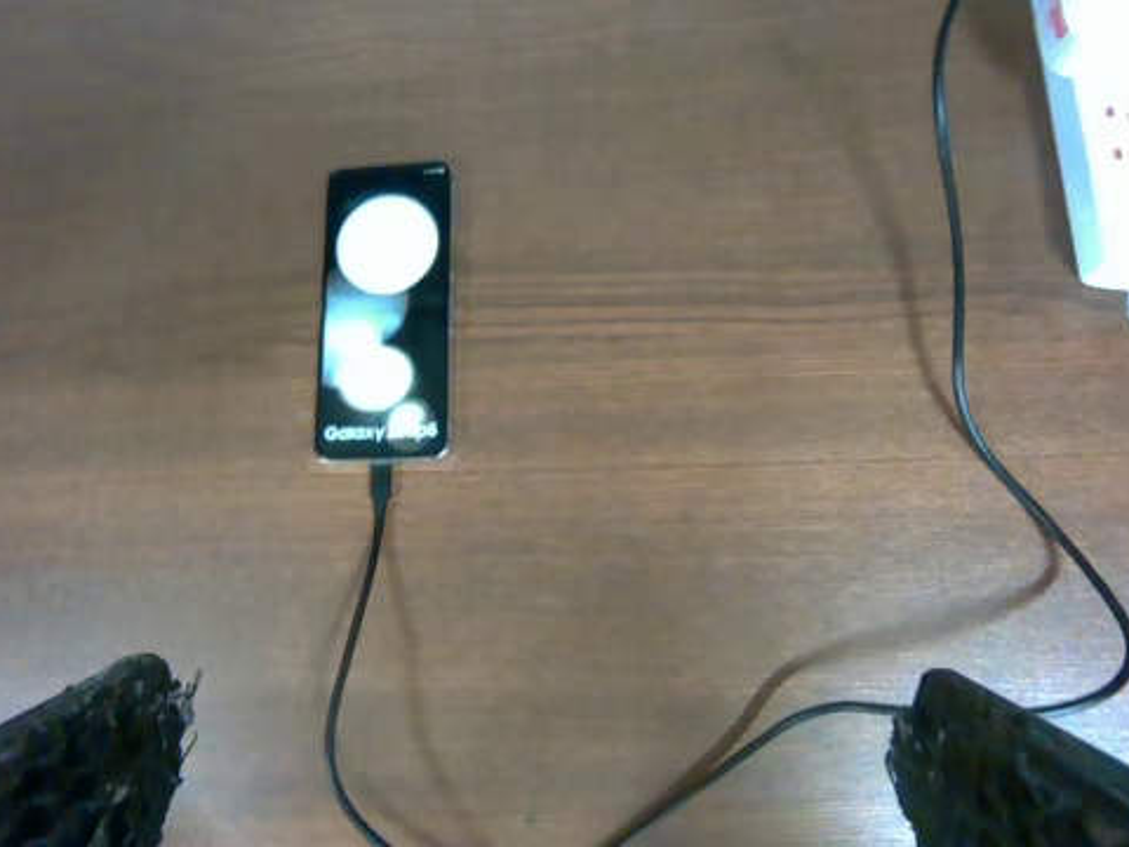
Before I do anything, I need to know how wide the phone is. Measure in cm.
7.0 cm
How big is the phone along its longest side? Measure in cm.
16.6 cm
